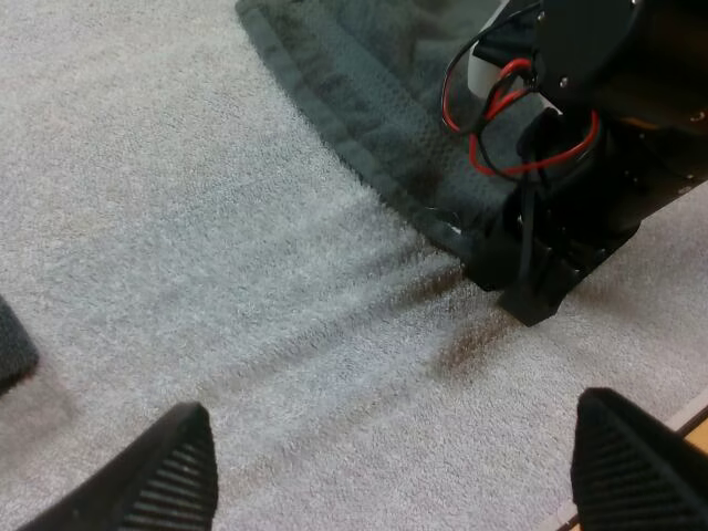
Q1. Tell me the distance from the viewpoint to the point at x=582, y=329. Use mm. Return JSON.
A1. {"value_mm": 393}

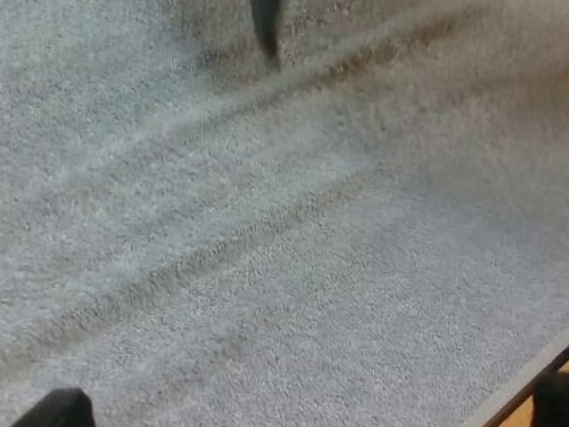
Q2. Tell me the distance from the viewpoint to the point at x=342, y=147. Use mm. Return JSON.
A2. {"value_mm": 449}

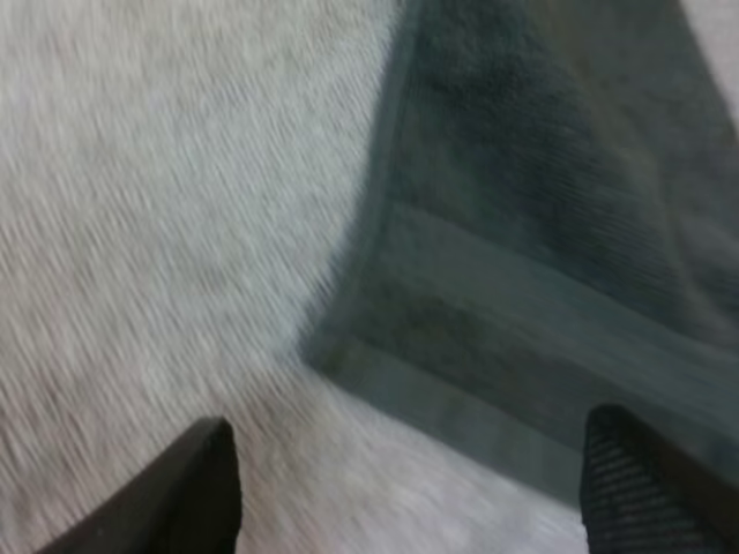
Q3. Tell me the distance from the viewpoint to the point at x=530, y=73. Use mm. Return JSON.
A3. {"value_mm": 253}

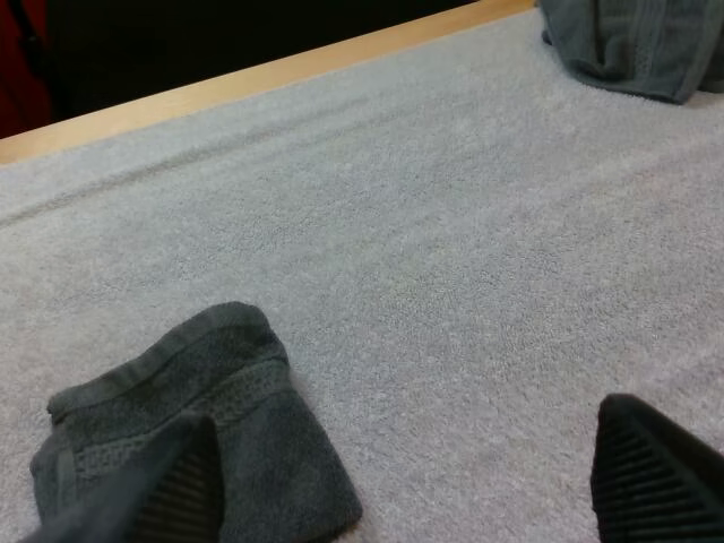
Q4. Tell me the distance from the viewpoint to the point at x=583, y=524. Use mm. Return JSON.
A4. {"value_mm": 320}

